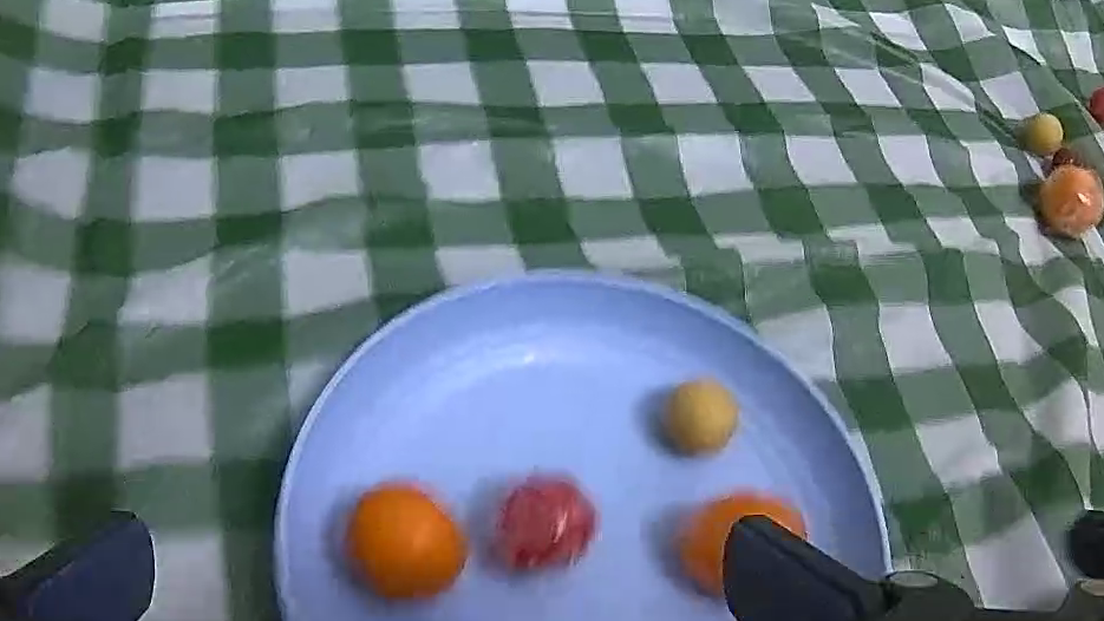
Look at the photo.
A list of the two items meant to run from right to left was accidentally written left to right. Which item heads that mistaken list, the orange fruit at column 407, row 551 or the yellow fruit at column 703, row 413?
The orange fruit

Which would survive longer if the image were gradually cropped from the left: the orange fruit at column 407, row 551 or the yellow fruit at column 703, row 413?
The yellow fruit

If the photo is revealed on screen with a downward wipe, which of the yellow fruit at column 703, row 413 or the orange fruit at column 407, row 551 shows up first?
The yellow fruit

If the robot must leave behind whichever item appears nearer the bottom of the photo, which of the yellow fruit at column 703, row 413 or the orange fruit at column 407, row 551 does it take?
The yellow fruit

